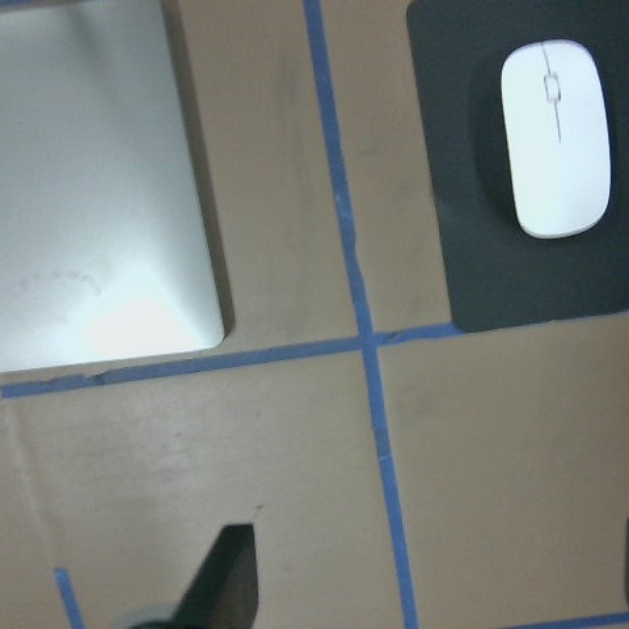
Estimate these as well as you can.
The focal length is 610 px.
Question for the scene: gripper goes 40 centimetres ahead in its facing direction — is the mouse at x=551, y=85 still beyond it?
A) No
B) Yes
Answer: A) No
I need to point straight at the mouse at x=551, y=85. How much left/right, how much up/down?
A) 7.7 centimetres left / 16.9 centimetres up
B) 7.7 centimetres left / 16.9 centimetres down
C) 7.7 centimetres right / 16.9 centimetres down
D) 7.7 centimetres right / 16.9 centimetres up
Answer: D) 7.7 centimetres right / 16.9 centimetres up
